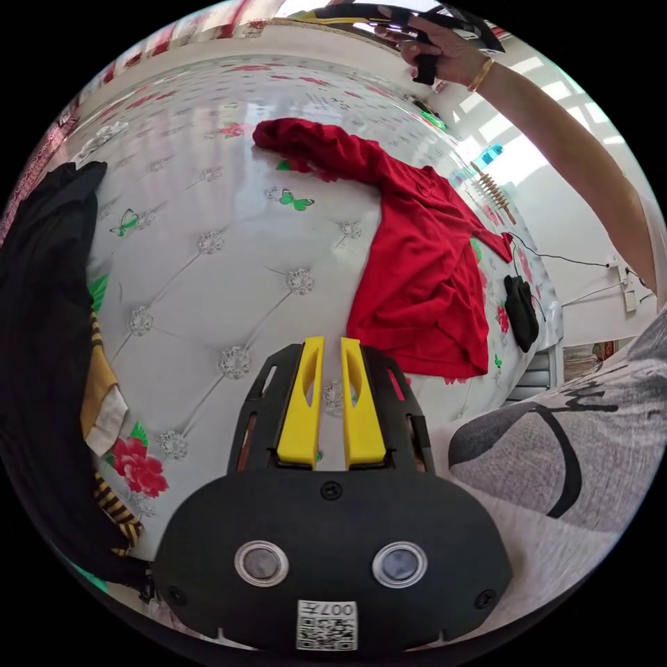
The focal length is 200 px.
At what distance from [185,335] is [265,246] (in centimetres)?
16.2

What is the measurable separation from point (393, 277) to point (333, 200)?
0.186m

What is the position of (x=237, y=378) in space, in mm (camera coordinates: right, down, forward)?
(-121, 49, 220)

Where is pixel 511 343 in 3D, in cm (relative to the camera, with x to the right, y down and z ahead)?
(59.8, 1.7, 50.8)

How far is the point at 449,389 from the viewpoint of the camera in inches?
13.83

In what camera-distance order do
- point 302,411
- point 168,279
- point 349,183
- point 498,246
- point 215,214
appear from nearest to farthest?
point 302,411, point 168,279, point 215,214, point 349,183, point 498,246

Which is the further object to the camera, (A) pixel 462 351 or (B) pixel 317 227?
(A) pixel 462 351

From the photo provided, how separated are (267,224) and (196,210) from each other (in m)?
0.123

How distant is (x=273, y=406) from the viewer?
76 millimetres

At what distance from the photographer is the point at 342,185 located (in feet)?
1.082

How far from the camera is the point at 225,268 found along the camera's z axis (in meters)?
0.229

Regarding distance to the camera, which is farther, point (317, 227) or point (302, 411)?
point (317, 227)

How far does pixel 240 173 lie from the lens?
0.828 feet

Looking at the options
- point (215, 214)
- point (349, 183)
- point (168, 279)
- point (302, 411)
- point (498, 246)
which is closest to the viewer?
point (302, 411)

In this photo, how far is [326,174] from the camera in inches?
12.60

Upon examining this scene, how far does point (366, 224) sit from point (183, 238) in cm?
31.5

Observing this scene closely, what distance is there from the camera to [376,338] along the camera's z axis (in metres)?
0.292

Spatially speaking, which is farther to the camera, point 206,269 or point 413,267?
point 413,267

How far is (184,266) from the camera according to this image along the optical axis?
0.678 ft

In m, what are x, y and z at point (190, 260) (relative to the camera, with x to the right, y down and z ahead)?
(-0.200, -0.106, 0.210)

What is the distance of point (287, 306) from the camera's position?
0.255 metres

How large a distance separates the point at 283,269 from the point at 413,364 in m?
0.256

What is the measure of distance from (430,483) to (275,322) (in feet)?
0.778
